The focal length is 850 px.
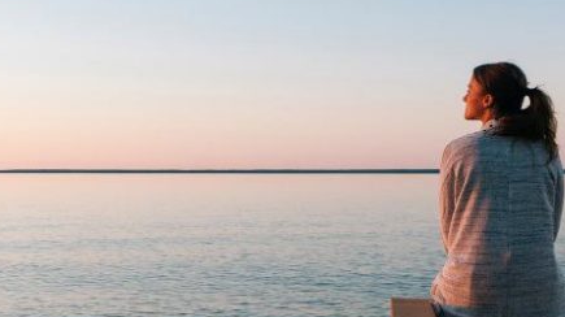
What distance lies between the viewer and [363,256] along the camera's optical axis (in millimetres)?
57619

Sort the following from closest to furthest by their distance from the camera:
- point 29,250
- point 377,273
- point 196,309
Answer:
1. point 196,309
2. point 377,273
3. point 29,250

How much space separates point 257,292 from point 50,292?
1046 cm

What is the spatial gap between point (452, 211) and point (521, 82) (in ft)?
2.30

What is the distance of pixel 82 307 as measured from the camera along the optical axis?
122ft

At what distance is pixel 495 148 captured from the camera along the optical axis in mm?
4043

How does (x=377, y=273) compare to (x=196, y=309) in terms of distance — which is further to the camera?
(x=377, y=273)

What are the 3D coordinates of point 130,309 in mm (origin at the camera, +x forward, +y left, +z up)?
(36387, 6567, -6546)

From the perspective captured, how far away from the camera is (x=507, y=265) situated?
4003 millimetres

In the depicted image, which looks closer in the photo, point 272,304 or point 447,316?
point 447,316

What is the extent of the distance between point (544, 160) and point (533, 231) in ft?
1.12

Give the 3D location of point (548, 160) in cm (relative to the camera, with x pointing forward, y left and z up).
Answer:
(409, -126, -1)

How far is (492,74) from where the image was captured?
4.19m

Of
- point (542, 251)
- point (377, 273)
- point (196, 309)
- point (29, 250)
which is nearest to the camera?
point (542, 251)

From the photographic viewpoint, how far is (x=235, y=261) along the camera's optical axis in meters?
54.6

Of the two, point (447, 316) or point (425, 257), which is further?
point (425, 257)

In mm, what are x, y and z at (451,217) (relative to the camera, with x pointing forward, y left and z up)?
(4187, -820, -290)

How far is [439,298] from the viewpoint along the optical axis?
167 inches

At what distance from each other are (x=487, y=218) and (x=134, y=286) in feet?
135

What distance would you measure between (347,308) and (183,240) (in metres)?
37.2

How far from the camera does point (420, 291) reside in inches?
1586

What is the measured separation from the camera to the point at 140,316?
34764 millimetres

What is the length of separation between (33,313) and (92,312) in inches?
102
